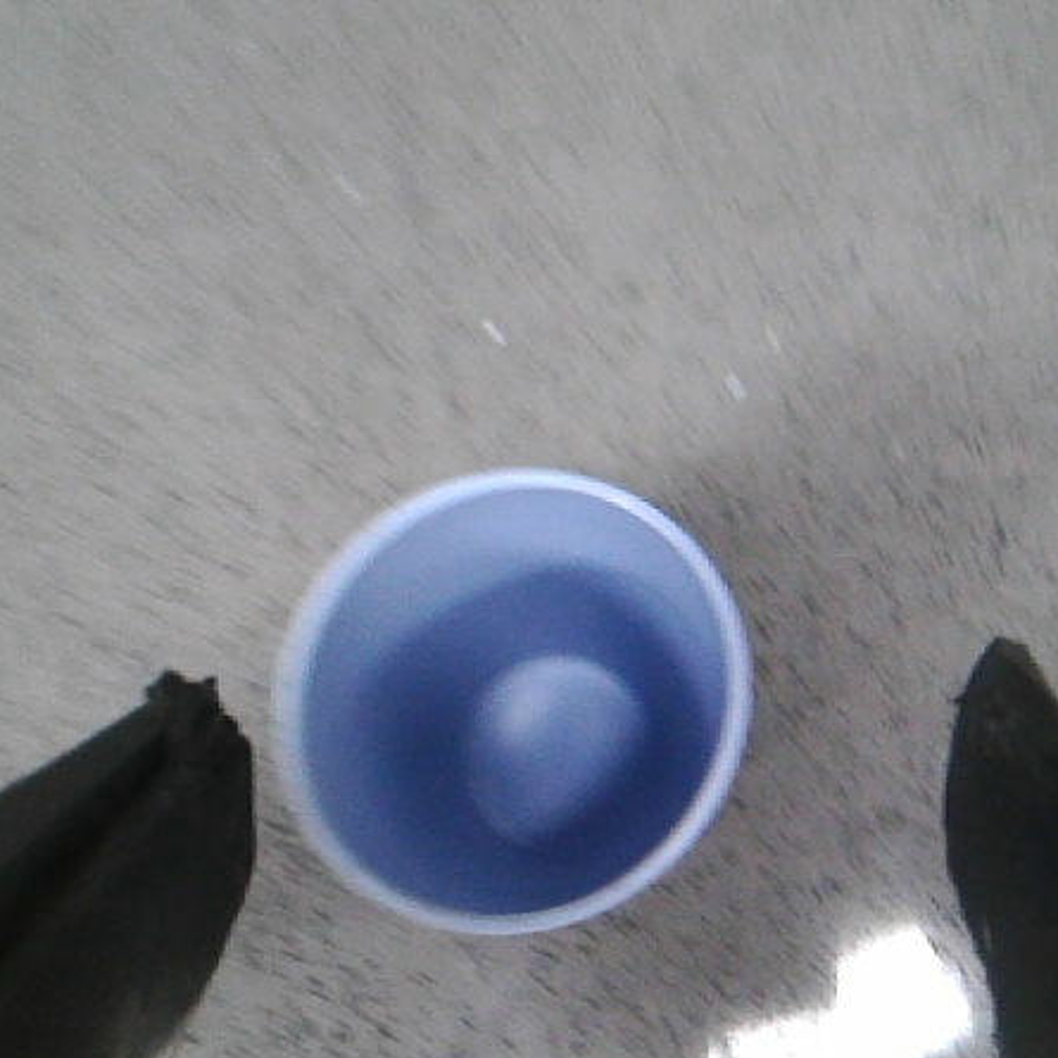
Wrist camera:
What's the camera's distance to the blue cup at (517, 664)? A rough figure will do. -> 12 in
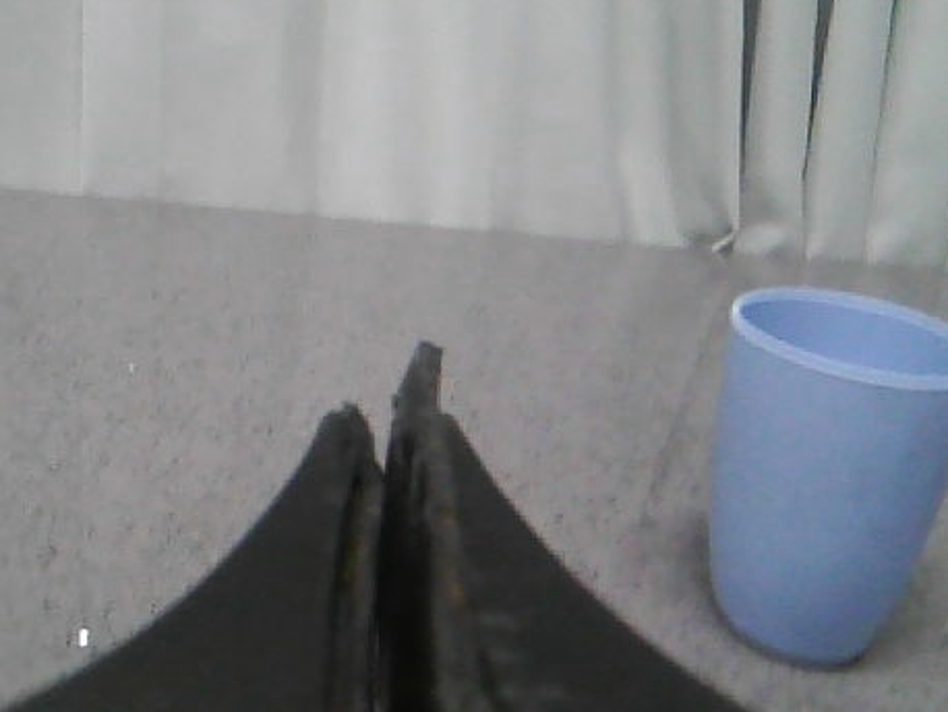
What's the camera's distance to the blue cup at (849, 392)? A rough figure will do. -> 12 in
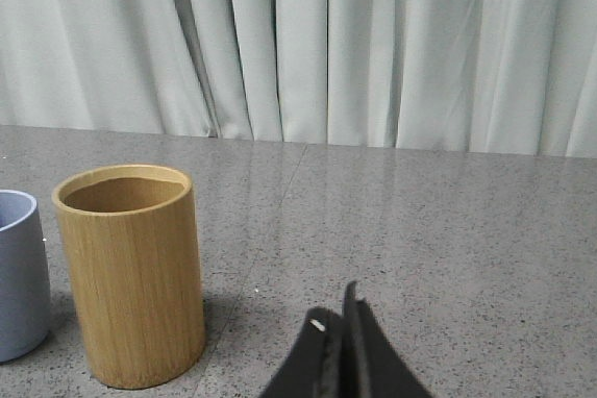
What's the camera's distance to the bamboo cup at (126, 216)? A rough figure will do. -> 11 in
